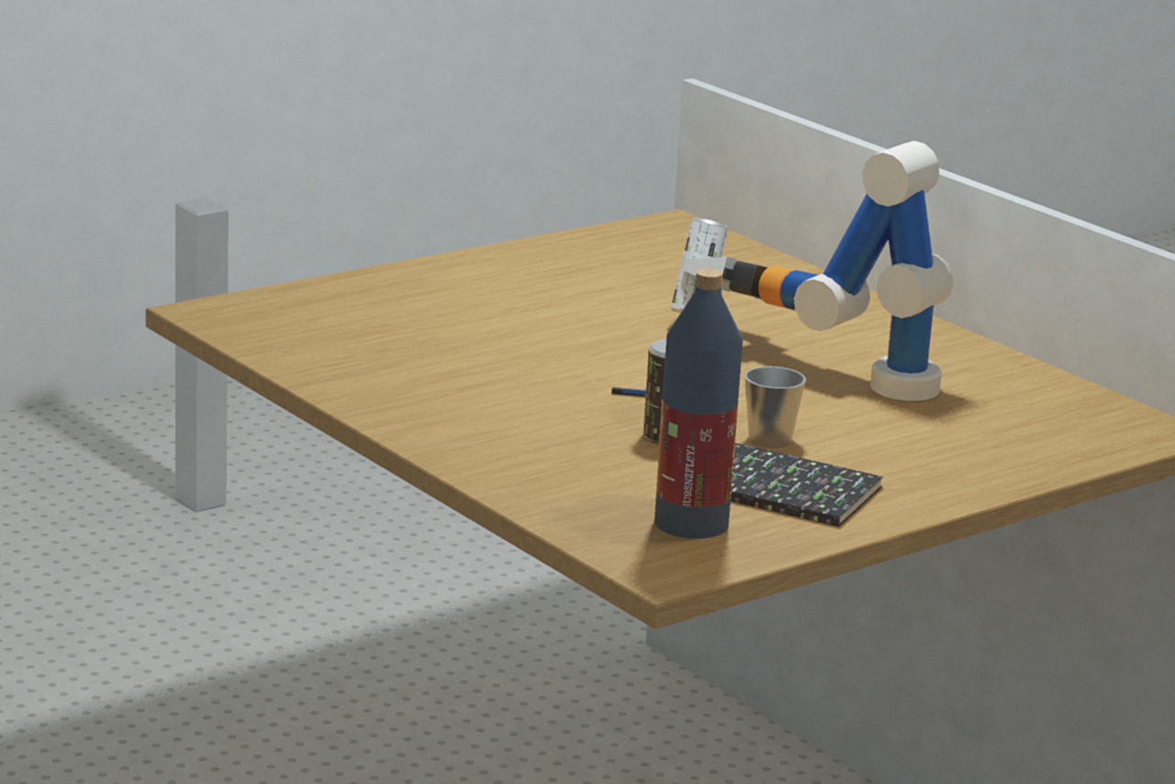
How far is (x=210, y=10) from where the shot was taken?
219.24 inches

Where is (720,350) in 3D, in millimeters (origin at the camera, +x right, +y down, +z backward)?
(150, -47, -3228)

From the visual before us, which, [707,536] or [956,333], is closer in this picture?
[707,536]

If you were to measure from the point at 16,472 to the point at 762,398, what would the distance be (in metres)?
2.20

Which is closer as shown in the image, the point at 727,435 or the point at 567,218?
the point at 727,435

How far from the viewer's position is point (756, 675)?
14.990 feet

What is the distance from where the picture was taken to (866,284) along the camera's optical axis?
3793 millimetres

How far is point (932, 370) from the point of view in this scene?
3.78 m

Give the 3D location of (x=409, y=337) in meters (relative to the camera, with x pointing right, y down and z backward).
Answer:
(-0.243, -0.075, -3.893)

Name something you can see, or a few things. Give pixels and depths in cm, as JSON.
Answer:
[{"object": "bottle", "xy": [699, 415], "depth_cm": 325.3}]

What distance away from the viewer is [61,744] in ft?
14.31

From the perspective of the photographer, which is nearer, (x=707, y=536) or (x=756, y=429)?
(x=707, y=536)

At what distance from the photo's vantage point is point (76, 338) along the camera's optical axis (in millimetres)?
5653

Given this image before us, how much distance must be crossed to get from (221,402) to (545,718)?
3.294ft

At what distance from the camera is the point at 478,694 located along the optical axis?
4590 millimetres

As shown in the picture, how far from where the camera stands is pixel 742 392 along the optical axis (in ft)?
12.34

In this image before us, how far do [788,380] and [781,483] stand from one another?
8.20 inches

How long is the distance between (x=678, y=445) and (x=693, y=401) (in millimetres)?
59
